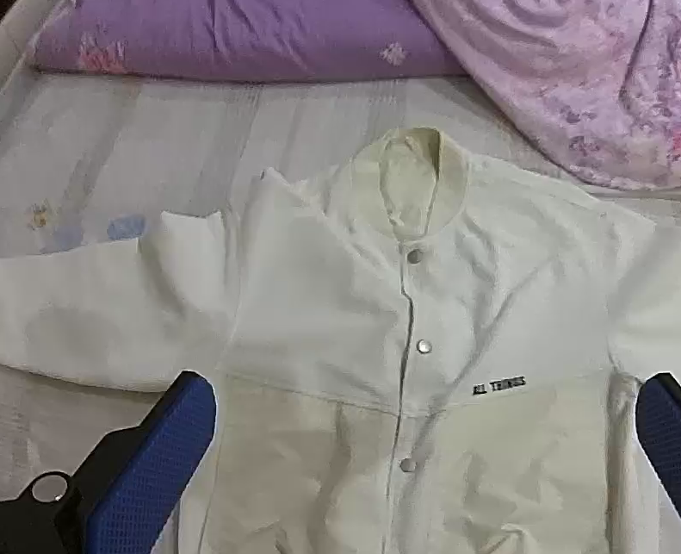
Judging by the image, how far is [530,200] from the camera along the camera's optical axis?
0.613 m

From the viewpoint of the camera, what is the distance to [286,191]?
24.67 inches

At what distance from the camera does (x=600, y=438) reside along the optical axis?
47.9 cm

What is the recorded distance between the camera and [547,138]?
63.9 cm

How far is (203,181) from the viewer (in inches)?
26.45

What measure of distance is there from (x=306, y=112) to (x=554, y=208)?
0.356m

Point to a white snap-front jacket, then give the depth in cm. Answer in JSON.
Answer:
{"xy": [416, 414], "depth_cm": 51.3}

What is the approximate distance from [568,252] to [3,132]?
0.896 meters

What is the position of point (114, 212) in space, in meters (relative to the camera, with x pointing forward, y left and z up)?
(0.668, 0.308, 0.080)

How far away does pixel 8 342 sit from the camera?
581 millimetres

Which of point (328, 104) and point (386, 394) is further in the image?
point (328, 104)

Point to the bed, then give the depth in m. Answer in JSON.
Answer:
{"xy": [98, 200], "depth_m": 0.678}

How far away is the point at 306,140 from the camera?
26.84 inches

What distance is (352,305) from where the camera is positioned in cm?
56.6

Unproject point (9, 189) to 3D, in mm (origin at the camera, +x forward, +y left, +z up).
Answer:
(701, 522, 119)

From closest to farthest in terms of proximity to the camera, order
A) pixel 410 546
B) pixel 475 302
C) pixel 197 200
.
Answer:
pixel 410 546 → pixel 475 302 → pixel 197 200

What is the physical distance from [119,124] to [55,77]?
21.8 centimetres

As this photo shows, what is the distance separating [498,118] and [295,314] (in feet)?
1.253

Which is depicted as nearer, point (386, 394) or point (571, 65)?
point (386, 394)
